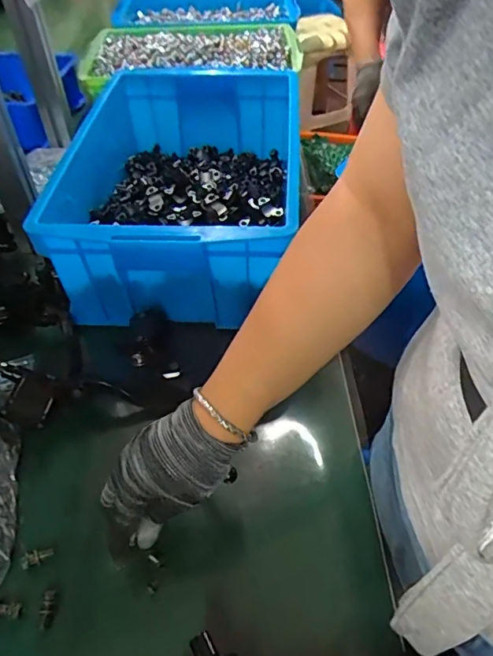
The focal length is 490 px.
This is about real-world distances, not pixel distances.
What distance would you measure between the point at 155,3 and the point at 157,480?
53.97 inches

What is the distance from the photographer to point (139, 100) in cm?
80.7

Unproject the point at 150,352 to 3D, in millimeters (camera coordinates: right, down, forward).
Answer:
(-110, 28, 565)

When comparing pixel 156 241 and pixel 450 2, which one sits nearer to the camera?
pixel 450 2

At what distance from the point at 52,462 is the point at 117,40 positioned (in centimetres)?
90.0

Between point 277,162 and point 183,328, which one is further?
point 277,162

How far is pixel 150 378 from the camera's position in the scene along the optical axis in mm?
553

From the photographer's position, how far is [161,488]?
0.381 meters

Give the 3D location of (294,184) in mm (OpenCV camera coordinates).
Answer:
(57, -172, 590)

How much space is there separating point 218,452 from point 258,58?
0.858 metres

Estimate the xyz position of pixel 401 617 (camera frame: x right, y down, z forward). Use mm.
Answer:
(96, 179, 306)

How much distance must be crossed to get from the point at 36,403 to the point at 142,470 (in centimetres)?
19.3

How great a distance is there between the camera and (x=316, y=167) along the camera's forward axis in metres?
1.731

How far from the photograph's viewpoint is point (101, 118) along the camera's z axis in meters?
0.734

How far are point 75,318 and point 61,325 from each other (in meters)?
0.020

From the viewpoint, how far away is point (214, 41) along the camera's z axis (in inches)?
41.79

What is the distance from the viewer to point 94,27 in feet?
4.909

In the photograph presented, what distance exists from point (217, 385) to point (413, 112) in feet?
0.866

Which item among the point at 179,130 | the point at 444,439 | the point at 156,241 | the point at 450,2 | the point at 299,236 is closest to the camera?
the point at 450,2

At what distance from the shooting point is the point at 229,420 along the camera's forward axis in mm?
397

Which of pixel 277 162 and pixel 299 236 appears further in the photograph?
pixel 277 162

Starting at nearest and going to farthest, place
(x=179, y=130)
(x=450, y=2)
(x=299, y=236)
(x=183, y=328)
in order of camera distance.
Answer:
(x=450, y=2) → (x=299, y=236) → (x=183, y=328) → (x=179, y=130)

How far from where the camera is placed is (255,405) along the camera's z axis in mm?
400
